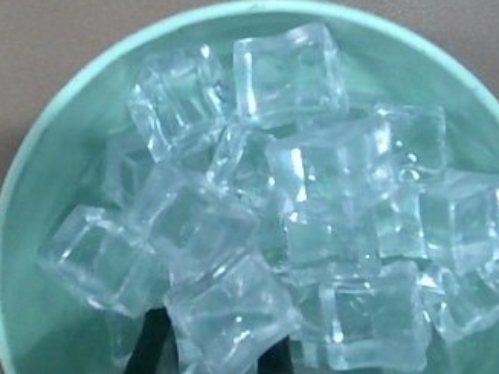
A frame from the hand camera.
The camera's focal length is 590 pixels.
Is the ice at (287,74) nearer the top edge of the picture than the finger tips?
yes

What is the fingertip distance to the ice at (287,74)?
7.8 cm

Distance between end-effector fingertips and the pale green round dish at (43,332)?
4.6 cm

